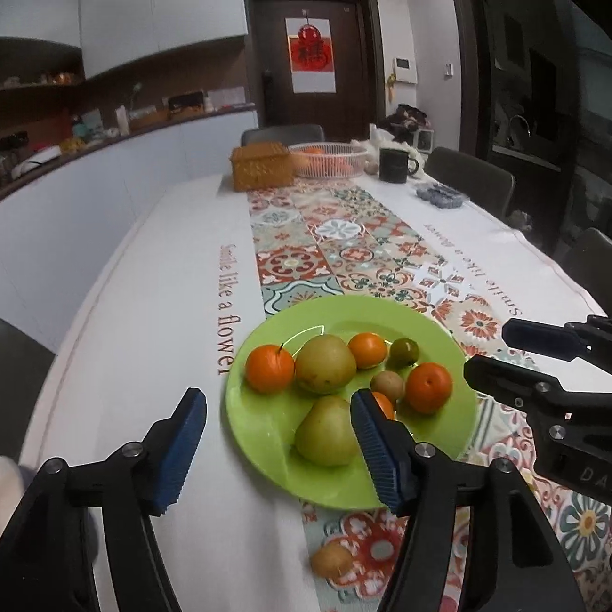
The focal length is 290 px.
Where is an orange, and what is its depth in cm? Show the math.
Pixel: (270, 368)
Edges: (244, 369), (294, 369)
Apparent span = 294 - 244 = 50 px
True span ≈ 4.0 cm
Depth = focal length · true span / apparent span = 290 · 4.0 / 50 = 23.2 cm
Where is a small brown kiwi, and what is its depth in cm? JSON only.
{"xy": [387, 385], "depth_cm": 21.6}
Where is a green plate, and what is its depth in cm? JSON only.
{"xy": [277, 432], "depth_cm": 21.2}
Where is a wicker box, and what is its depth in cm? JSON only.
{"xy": [263, 166], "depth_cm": 67.2}
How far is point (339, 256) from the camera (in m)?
0.419
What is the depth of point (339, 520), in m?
0.165
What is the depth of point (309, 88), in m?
1.649
